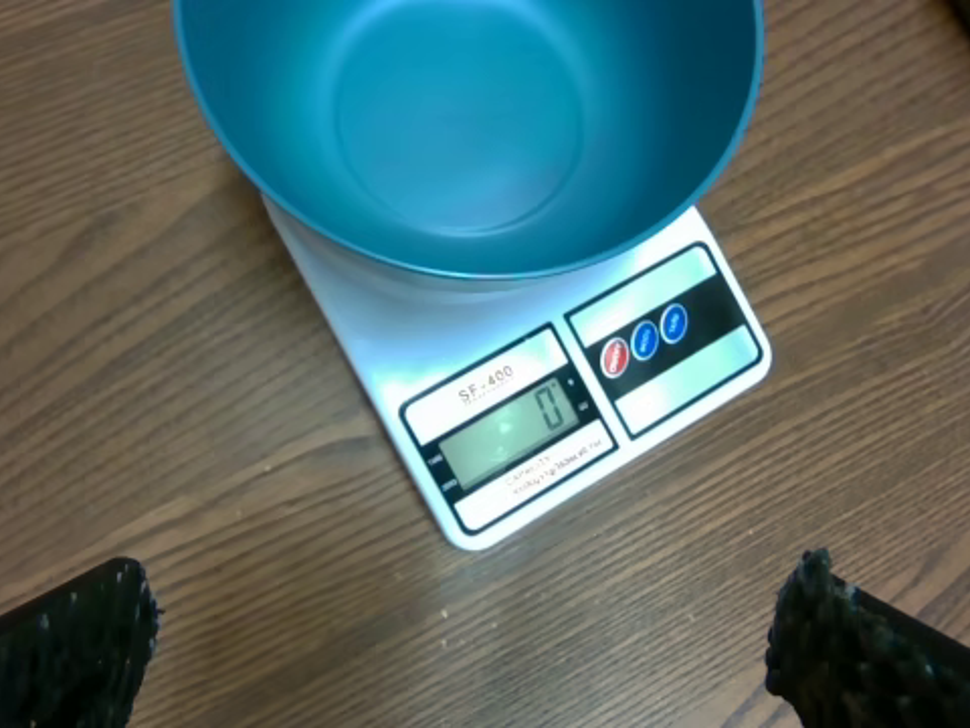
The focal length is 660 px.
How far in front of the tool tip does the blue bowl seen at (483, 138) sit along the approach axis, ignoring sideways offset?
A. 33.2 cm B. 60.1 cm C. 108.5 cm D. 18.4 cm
D. 18.4 cm
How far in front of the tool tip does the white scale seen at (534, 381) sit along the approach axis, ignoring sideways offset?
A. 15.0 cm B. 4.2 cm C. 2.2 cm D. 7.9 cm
A. 15.0 cm
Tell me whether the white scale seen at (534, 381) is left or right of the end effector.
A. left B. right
B. right
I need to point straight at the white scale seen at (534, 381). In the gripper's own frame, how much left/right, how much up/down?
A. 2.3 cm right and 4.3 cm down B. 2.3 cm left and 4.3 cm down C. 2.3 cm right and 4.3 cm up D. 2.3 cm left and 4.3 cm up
A. 2.3 cm right and 4.3 cm down
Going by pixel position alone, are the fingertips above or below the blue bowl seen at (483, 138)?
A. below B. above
A. below
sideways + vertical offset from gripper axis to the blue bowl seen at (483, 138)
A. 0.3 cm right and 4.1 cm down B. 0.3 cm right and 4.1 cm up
B. 0.3 cm right and 4.1 cm up
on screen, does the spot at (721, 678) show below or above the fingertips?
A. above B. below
B. below
